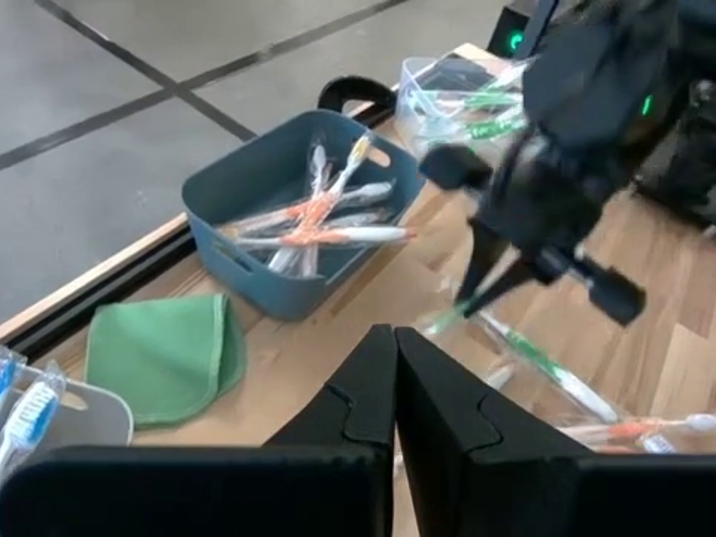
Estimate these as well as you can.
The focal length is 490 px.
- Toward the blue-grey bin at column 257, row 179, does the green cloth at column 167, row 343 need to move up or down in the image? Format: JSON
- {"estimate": "up"}
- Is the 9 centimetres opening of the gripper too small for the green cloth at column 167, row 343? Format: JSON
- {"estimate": true}
